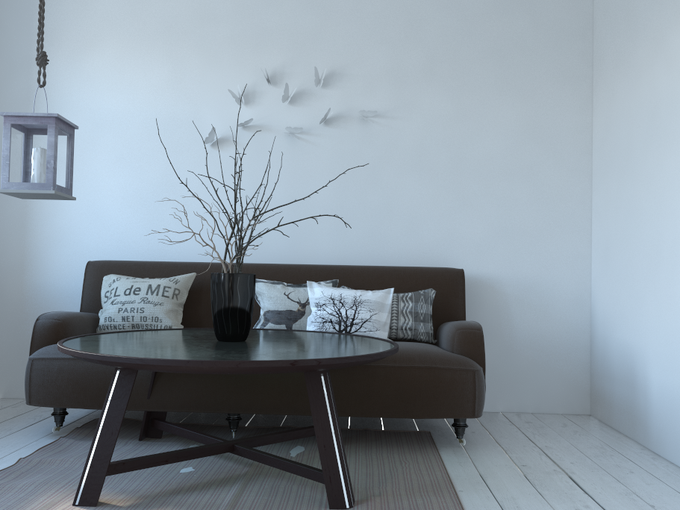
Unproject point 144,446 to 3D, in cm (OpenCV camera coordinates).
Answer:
(-86, 84, 289)

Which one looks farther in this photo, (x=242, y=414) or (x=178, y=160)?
(x=178, y=160)

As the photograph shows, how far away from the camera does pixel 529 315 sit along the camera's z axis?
3.88 m

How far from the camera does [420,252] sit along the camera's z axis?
3.91m

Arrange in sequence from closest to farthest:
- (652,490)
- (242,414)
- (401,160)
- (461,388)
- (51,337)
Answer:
(652,490), (461,388), (51,337), (242,414), (401,160)

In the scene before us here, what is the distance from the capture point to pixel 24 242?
13.1ft

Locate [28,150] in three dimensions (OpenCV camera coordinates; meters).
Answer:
(-1.23, -0.41, 2.61)

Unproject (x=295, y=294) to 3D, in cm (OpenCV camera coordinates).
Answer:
(-23, 21, 343)

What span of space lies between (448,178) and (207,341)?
6.36 ft

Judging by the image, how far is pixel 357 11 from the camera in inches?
157

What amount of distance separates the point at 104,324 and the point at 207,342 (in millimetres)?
1122

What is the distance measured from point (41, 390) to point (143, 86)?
6.33ft

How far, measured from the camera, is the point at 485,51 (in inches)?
155

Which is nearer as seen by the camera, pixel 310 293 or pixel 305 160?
pixel 310 293

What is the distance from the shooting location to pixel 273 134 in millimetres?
3962

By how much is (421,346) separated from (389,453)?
1.68 ft

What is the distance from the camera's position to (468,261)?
3.90m

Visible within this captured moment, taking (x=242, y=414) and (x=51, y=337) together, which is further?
(x=242, y=414)

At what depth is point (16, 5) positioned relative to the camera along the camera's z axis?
13.2 feet

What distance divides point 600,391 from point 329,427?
210 cm

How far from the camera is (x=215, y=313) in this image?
2.59 meters

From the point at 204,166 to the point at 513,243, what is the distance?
1.90 metres

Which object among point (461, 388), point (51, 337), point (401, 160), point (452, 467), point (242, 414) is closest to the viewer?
point (452, 467)
